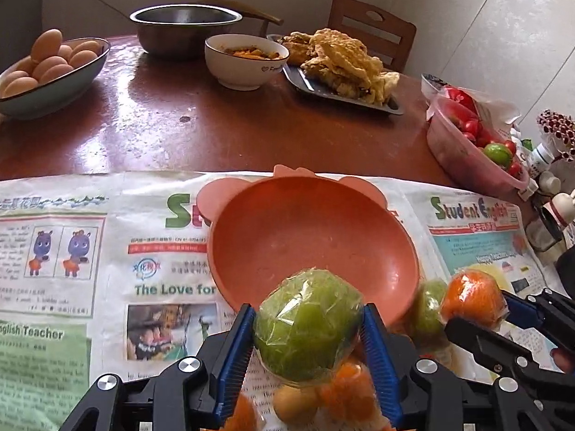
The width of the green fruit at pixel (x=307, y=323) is 39 mm.
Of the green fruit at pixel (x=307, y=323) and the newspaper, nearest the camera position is the green fruit.
